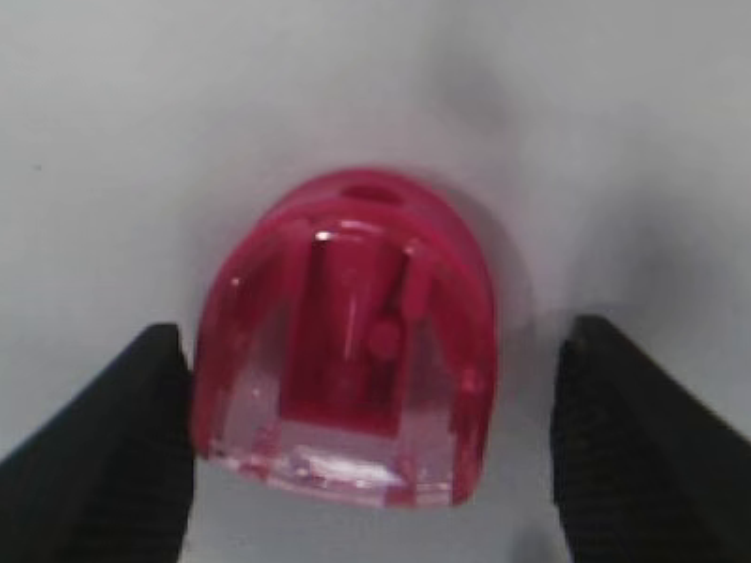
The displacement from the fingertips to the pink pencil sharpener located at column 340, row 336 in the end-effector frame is 3 mm to the left, 7 mm up and 8 mm back.
